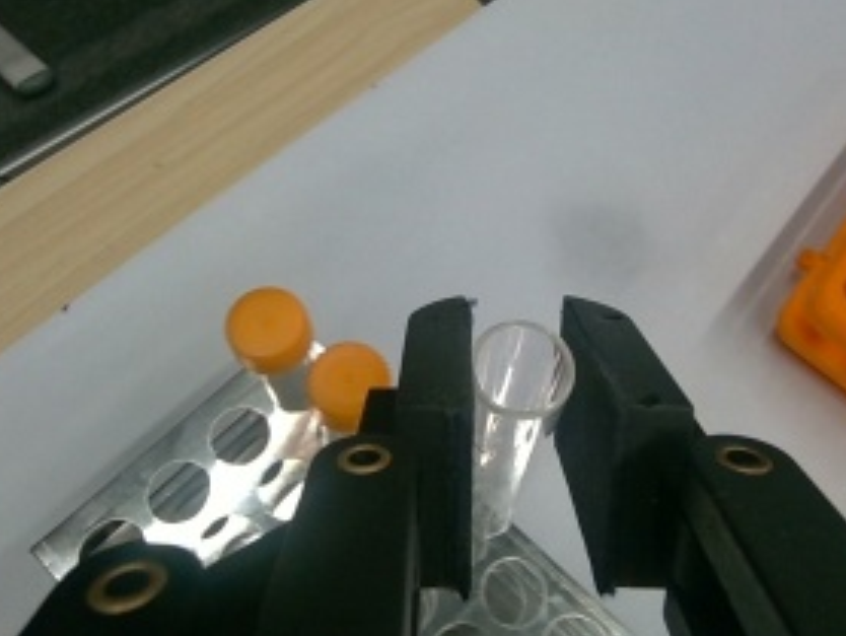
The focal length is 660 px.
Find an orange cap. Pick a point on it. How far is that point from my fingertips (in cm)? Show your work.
Where the fingertips would meet: pixel (513, 348), depth ≈ 11.2 cm
Orange cap: pixel (348, 369), depth ≈ 16.0 cm
Ahead = object depth − fingertip depth = 16.0 − 11.2 = 4.8 cm
Right of the fingertips ≈ -3.5 cm
Down from the fingertips ≈ 0.8 cm
Total distance = √(ahead² + right² + down²) = √(4.8² + (-3.5)² + 0.8²) = 6.0 cm
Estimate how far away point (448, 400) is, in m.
0.078
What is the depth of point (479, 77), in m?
0.390
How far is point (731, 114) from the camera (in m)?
0.398
